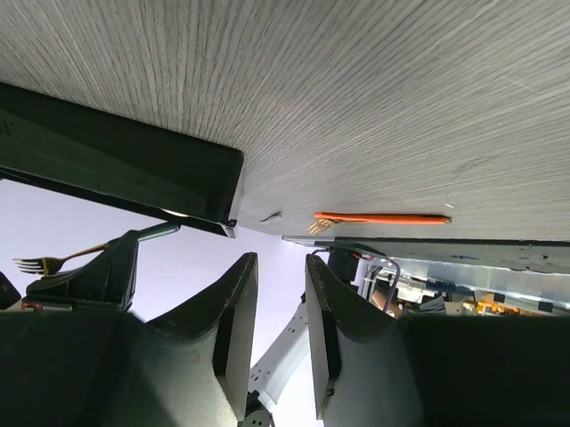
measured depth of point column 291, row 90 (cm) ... 14
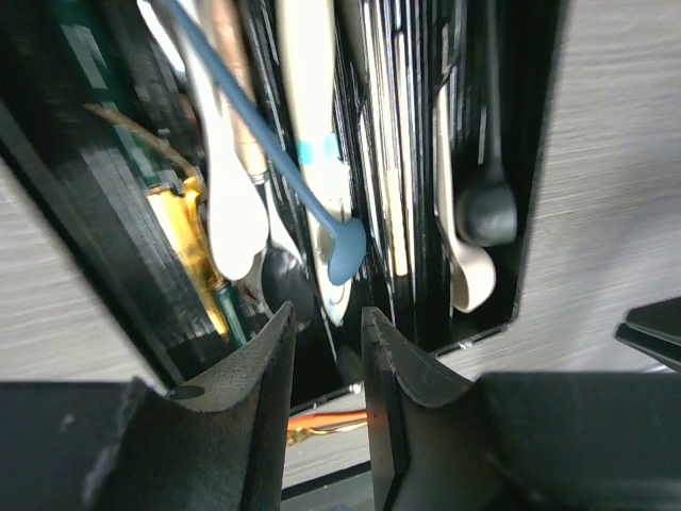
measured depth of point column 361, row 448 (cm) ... 43
